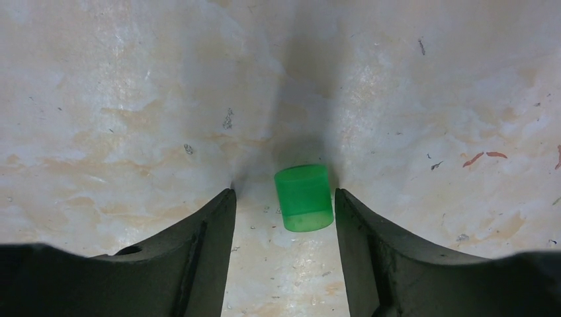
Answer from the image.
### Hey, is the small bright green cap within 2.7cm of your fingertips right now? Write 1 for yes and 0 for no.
1

